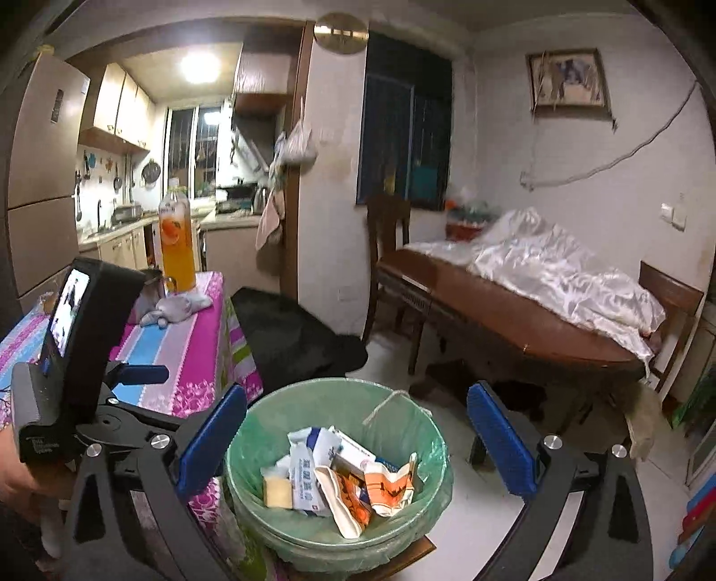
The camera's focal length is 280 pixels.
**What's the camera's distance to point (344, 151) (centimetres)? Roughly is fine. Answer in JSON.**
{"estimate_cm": 145}

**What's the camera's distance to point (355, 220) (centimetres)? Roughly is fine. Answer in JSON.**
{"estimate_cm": 166}

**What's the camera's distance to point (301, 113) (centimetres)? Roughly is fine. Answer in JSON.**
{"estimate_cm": 124}

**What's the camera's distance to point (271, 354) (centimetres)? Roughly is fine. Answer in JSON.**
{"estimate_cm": 130}

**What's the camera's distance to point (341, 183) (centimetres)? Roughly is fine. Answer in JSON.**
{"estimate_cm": 153}

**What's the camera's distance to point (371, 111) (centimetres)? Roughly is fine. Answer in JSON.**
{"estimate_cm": 146}

